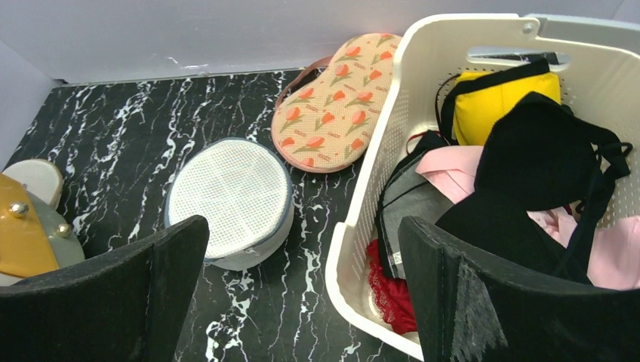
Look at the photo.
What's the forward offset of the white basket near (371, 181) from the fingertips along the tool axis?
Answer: 15.6 centimetres.
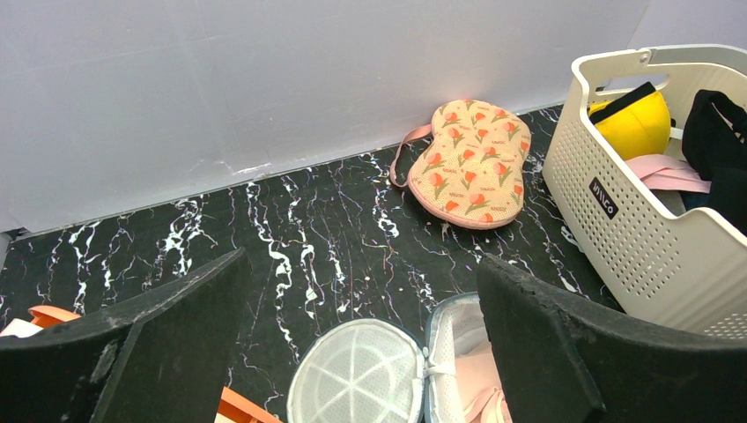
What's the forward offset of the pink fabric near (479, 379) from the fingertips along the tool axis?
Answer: 4.7 centimetres.
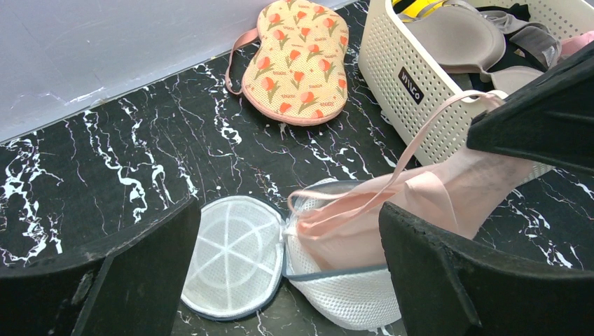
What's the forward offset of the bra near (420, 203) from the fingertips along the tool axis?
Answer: 2.4 centimetres.
